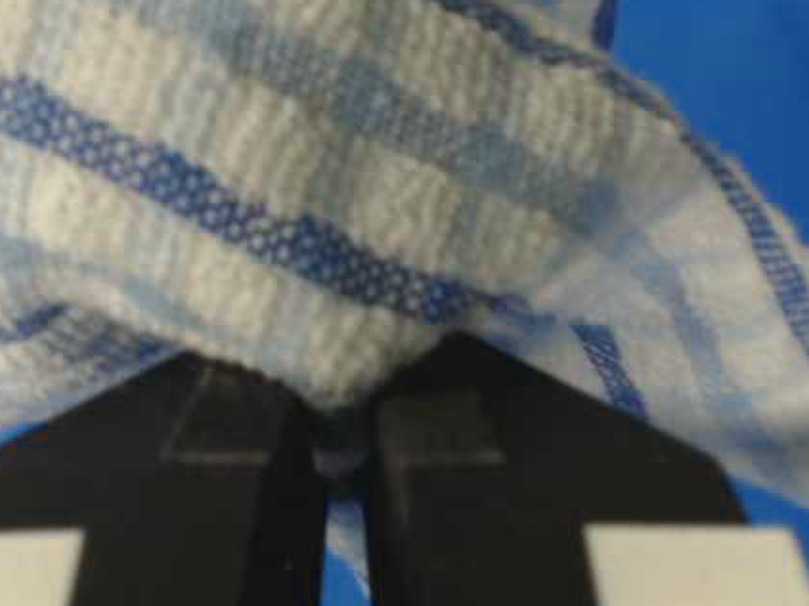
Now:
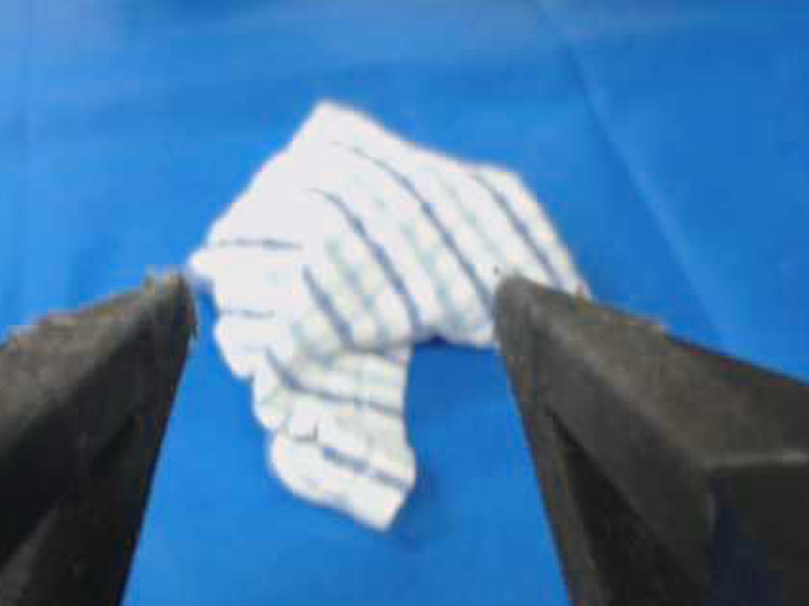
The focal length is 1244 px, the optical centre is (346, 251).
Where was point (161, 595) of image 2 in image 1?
out of view
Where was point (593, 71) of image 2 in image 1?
out of view
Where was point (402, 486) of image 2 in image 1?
out of view
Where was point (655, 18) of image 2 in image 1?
out of view
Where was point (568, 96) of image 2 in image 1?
out of view
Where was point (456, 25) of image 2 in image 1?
out of view
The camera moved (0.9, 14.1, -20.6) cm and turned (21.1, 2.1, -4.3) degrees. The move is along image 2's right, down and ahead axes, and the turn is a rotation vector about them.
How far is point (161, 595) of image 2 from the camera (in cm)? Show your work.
In image 1: out of view, so can't triangulate
Depth ≈ 40.9 cm
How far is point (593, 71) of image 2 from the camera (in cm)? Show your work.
In image 1: out of view, so can't triangulate
Depth ≈ 65.0 cm
